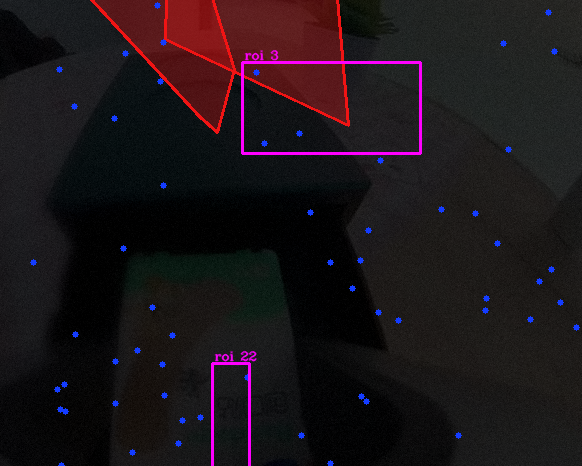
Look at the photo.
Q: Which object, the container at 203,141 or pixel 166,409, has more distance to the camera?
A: container at 203,141
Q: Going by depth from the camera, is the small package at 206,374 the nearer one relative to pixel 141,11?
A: Yep
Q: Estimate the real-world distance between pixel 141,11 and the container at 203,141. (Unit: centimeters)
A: 187.6
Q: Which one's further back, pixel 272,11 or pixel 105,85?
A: pixel 272,11
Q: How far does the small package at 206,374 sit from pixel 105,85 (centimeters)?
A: 44.2
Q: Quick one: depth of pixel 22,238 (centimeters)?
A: 12.0
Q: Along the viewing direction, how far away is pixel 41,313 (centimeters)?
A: 10.0
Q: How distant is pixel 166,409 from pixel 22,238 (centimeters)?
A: 17.1
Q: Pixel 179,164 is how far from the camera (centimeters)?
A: 10.6
